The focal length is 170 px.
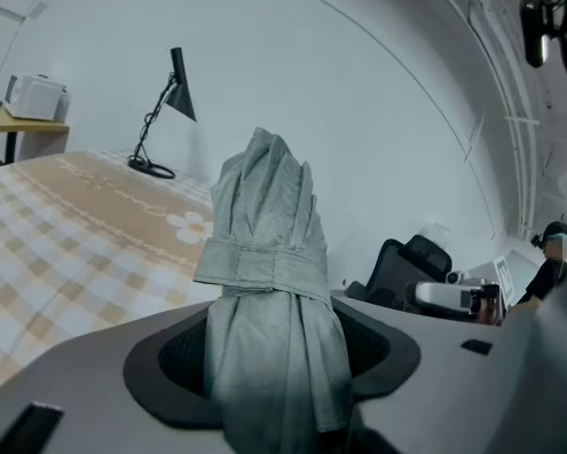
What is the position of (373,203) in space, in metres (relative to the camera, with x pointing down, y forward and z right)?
(-0.170, 1.225, 0.686)

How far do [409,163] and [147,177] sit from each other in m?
1.673

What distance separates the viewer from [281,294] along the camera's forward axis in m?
0.089

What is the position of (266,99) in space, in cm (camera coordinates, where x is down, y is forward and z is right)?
(-71.4, 81.7, -9.0)

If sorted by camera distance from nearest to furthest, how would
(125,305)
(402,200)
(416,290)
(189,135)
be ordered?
(416,290) < (125,305) < (189,135) < (402,200)

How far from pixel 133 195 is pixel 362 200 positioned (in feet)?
4.249

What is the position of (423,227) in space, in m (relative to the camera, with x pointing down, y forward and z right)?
(0.025, 1.433, 1.350)

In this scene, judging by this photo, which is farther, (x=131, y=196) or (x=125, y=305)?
(x=131, y=196)

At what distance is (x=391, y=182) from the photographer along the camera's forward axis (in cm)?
118.2

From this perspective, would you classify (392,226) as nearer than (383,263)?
No

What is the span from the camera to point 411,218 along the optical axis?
1.370 m

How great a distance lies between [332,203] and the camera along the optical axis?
3.801ft

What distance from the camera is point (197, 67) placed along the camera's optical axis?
2.170 feet

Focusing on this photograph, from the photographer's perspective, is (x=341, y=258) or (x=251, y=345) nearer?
(x=251, y=345)

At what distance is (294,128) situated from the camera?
3.007ft

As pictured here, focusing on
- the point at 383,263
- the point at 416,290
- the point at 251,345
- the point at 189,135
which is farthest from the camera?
the point at 383,263

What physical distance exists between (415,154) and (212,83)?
1510 millimetres

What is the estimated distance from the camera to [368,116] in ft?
3.119

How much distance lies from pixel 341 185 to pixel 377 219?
1.495 feet

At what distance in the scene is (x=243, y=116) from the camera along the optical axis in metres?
0.835

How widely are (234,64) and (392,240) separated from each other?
1374 millimetres

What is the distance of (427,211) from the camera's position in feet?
4.546

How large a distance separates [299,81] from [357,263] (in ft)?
4.649
